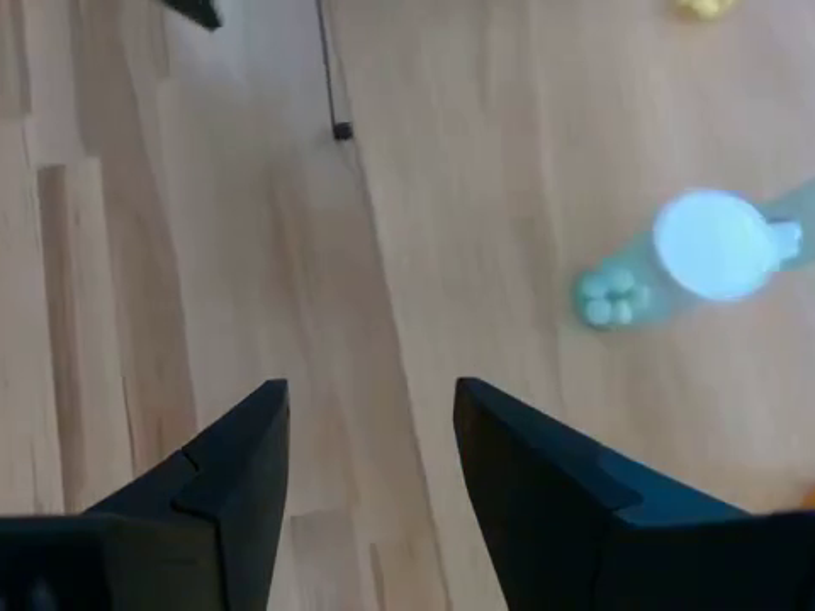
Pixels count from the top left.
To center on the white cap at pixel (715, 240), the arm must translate right.
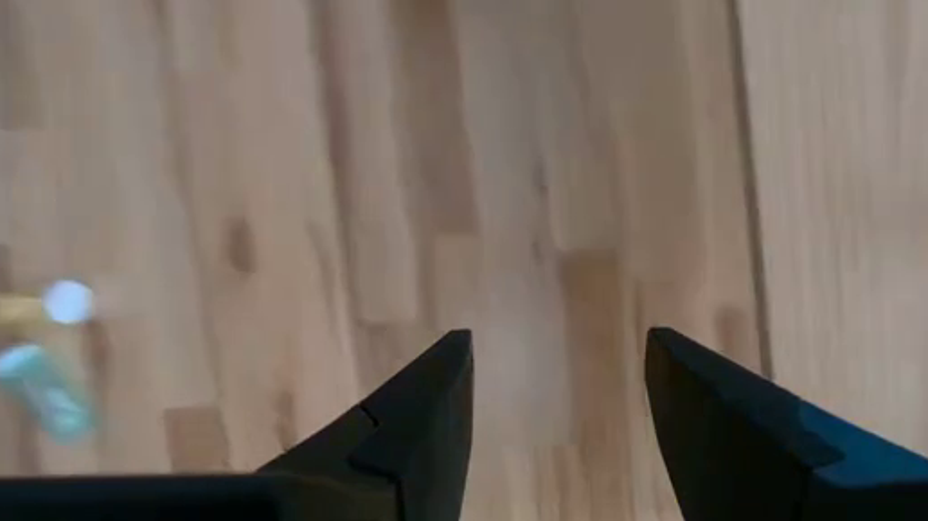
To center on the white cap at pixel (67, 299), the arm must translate left.
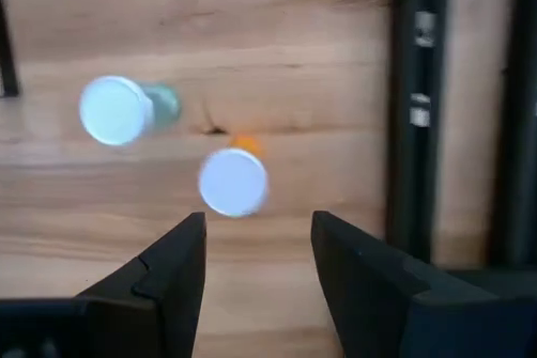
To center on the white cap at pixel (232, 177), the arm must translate left.
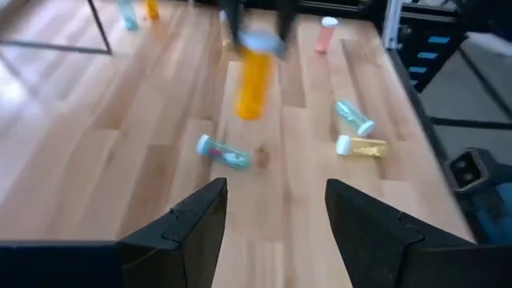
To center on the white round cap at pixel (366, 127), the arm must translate right.
